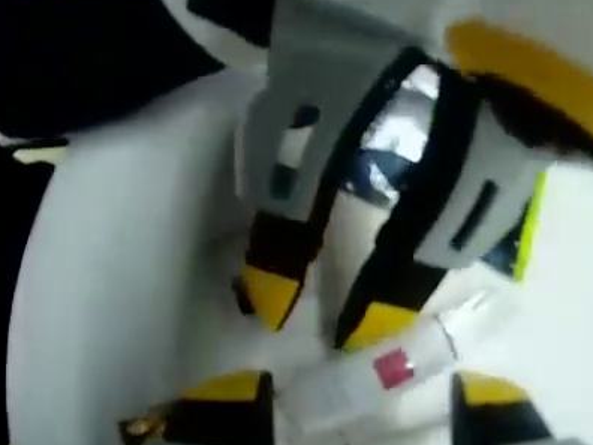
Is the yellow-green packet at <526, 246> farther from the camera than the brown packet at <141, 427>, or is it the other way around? The yellow-green packet.
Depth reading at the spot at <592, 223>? Approx. 16.7 cm.
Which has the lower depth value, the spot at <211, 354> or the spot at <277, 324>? The spot at <277, 324>.
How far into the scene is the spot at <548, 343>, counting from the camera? Approx. 13.6 cm.
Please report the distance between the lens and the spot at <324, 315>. Approx. 15.5 cm.
